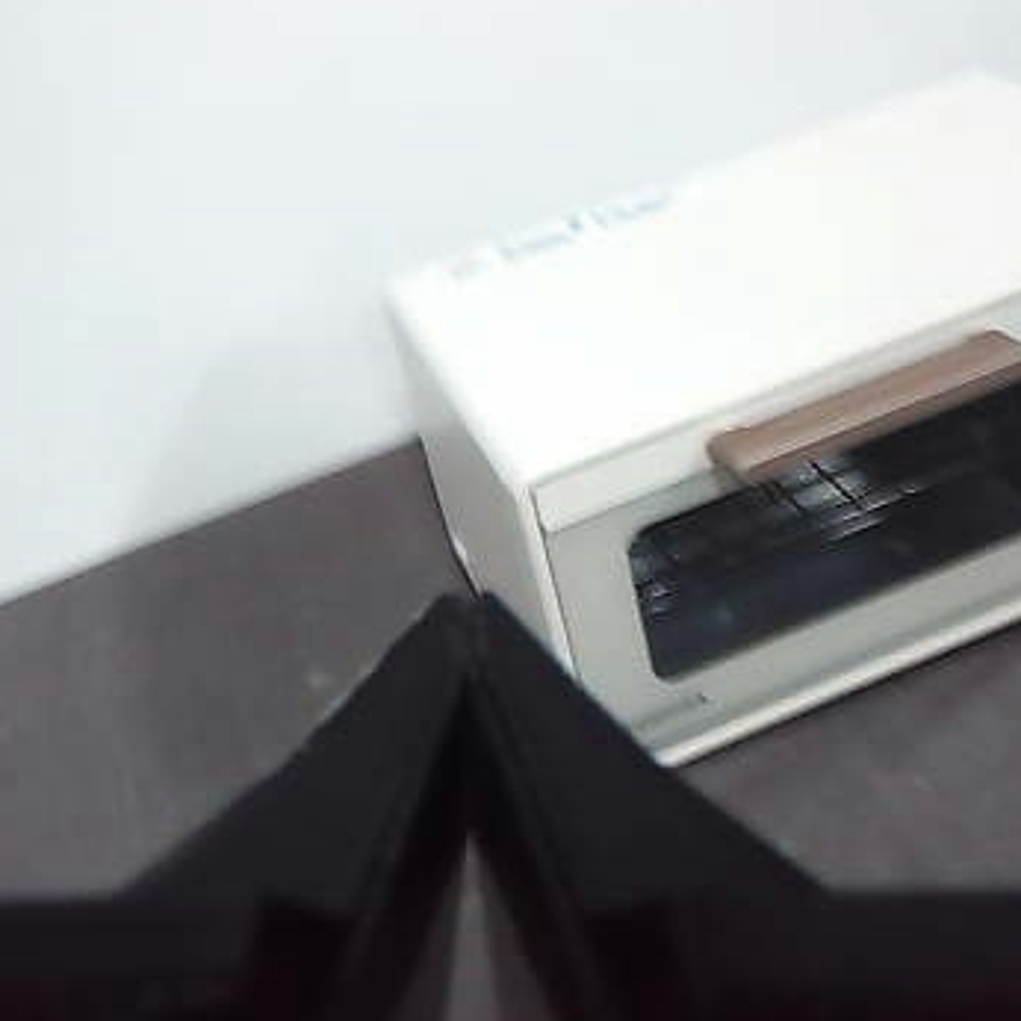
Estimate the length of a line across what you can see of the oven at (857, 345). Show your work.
Real span ≈ 26.2 cm
Edge pixels: (784, 144), (965, 640)
Span in the image = √((965 - 784)² + (640 - 144)²) = 528 px
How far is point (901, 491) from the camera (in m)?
0.592
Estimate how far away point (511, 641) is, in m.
0.118
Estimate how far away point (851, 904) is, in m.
0.056
